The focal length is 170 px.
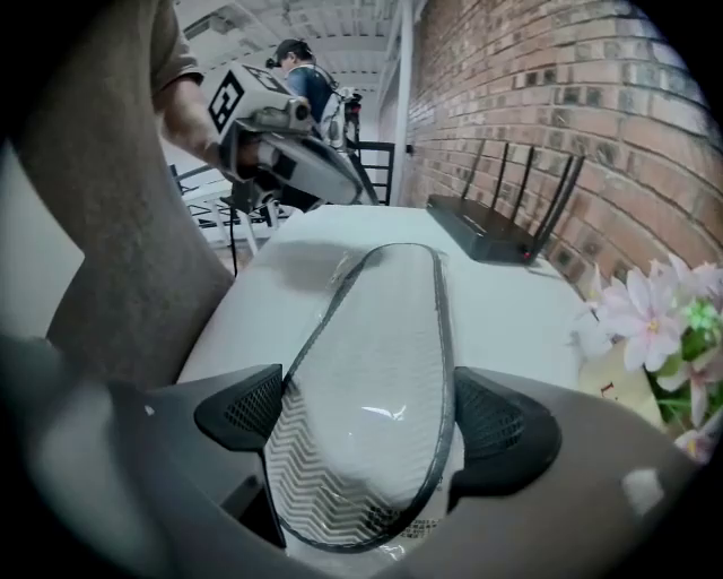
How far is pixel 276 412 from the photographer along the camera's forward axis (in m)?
0.07

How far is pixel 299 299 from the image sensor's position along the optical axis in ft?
0.61

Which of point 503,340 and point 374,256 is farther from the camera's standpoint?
point 374,256

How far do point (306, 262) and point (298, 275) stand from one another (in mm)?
29

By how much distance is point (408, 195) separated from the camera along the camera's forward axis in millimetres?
1515

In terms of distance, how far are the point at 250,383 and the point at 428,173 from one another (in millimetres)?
1324

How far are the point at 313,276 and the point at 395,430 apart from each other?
0.19 meters

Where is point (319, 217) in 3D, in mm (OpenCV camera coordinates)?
(-102, -147, 367)

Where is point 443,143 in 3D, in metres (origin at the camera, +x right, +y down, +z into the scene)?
(0.451, -0.790, 0.754)

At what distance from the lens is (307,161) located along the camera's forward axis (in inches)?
4.62

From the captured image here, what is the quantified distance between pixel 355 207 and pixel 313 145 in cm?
28.0

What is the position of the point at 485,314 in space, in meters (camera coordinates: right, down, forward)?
(0.144, 0.039, 0.176)

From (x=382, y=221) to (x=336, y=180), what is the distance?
0.807 feet

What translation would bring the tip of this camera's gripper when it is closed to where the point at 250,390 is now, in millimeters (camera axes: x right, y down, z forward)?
(-36, -12, -55)

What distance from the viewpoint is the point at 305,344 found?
14.2 centimetres

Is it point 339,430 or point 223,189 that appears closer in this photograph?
point 339,430

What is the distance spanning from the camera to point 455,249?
283 mm

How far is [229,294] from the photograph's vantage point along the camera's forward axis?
0.608 ft

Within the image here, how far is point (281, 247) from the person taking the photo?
0.27 metres

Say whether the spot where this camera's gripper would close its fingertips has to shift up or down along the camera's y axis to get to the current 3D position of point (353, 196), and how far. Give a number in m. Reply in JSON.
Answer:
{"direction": "up", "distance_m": 0.126}

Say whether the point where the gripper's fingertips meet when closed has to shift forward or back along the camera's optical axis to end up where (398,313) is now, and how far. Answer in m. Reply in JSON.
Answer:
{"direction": "forward", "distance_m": 0.025}

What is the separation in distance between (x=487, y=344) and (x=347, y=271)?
0.19 m

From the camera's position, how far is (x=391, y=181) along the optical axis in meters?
1.44

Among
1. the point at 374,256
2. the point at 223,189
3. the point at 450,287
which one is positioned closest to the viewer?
the point at 450,287

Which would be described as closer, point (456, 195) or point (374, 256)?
point (374, 256)

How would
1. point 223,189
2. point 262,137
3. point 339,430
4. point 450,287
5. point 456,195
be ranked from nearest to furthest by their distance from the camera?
point 339,430, point 262,137, point 450,287, point 456,195, point 223,189

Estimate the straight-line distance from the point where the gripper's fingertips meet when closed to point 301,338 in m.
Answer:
0.07
